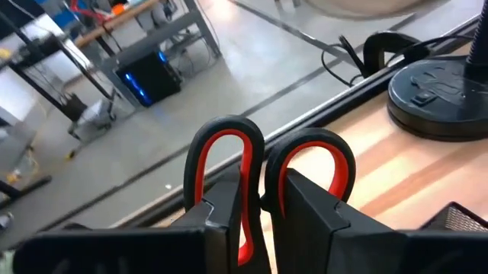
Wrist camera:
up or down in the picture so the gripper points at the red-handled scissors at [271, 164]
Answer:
up
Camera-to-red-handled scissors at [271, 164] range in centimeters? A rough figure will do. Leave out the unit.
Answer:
10
